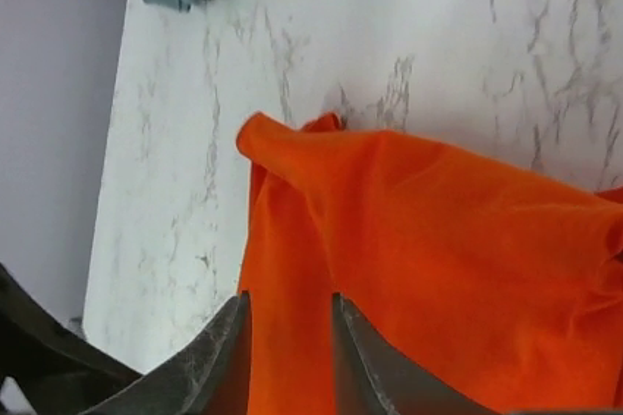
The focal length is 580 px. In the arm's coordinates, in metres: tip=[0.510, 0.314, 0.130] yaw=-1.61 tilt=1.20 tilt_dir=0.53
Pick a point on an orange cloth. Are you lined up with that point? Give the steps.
Orange cloth: at (540, 294)
Spot straight below the gripper: (485, 295)
Gap right in the image ~ 0.021 m
Gap up in the image ~ 0.002 m
Image right, in the arm's axes = (cos(yaw), sin(yaw)) = (cos(-1.61), sin(-1.61)) = (-0.039, -0.999)
Image up, in the arm's axes = (-sin(yaw), cos(yaw)) = (0.999, -0.039)
Move = gap right * image right + gap up * image up = 0.021 * (-0.039, -0.999) + 0.002 * (0.999, -0.039) = (0.001, -0.021) m
Target = tip + move = (0.510, 0.314) + (0.001, -0.021) = (0.511, 0.293) m
Length of the move = sqrt(0.001**2 + (-0.021)**2) = 0.021 m
Lined up (within 0.02 m)? 0.021 >= 0.02, so no
